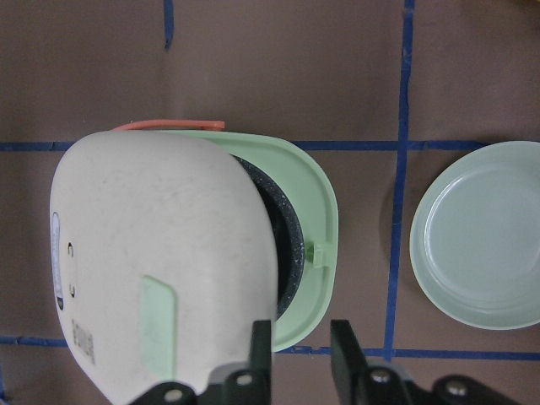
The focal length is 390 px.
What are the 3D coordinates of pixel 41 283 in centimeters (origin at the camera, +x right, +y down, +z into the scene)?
(-27.8, 9.9, 46.2)

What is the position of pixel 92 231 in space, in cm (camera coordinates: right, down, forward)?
(-9.6, 1.7, 20.5)

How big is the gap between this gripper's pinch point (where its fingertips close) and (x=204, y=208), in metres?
0.069

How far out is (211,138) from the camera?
266 millimetres

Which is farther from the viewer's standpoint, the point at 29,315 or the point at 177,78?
the point at 29,315

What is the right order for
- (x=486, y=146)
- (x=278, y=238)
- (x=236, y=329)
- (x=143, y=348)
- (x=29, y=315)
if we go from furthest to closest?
(x=29, y=315), (x=486, y=146), (x=278, y=238), (x=143, y=348), (x=236, y=329)

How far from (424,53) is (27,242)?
487 millimetres

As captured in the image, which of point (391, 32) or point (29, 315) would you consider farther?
point (29, 315)

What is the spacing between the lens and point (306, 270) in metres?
0.271

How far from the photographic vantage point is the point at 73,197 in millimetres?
218

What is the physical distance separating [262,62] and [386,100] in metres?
0.134

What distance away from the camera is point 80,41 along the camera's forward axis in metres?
0.411

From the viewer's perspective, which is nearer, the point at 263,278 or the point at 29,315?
the point at 263,278

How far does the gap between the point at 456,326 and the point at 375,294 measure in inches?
3.90

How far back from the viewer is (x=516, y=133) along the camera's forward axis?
403 mm

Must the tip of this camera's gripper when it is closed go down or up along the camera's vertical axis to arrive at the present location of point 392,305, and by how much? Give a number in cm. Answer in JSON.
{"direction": "down", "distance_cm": 6.0}

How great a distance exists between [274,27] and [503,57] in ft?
0.763

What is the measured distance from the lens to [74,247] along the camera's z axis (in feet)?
0.734

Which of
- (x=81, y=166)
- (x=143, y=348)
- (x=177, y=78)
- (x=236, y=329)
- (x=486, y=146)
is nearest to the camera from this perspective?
(x=236, y=329)

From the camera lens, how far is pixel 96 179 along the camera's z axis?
198 mm

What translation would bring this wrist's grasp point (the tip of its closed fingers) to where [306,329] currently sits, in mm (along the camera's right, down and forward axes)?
(12, 34, 122)

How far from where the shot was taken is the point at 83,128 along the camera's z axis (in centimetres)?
42.7

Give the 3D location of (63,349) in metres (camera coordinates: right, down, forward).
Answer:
(-0.261, 0.185, 0.479)

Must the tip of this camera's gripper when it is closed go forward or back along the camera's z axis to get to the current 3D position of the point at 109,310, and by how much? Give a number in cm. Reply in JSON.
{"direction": "forward", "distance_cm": 4.1}

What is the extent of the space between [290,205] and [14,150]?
14.12 inches

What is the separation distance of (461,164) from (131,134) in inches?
12.82

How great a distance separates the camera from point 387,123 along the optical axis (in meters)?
0.408
